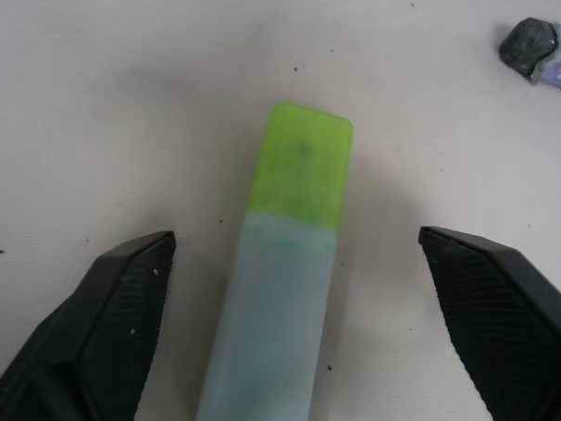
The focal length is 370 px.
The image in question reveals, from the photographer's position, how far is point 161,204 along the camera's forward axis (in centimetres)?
10.4

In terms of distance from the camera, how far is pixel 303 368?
0.084 metres

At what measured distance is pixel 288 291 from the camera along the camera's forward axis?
0.087 m

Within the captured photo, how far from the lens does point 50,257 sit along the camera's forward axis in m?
0.095

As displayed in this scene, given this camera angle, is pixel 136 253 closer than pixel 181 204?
Yes

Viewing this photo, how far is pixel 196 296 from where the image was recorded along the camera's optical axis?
0.098m

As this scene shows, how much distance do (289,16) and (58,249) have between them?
11.1 cm

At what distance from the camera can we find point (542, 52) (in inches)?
5.52

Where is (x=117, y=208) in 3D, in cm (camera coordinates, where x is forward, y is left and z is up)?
(10.2, 4.6, 0.1)

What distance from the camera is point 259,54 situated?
0.414 ft

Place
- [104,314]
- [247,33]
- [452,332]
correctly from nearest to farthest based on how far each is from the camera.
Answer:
[104,314]
[452,332]
[247,33]

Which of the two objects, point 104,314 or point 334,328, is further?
point 334,328

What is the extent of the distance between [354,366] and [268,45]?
0.353ft

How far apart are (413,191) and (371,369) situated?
0.184ft

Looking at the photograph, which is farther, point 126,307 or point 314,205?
point 314,205

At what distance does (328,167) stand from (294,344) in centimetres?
4.5

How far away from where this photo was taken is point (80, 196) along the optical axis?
3.98 inches

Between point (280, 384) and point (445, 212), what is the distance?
76 millimetres

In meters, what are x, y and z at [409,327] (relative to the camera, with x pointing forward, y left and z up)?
(0.104, -0.036, -0.033)

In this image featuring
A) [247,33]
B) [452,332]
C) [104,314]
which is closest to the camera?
[104,314]

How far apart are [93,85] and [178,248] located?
59 millimetres

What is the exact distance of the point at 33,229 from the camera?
0.316 feet

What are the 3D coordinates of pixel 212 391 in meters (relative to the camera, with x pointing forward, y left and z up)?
(0.081, 0.015, -0.041)
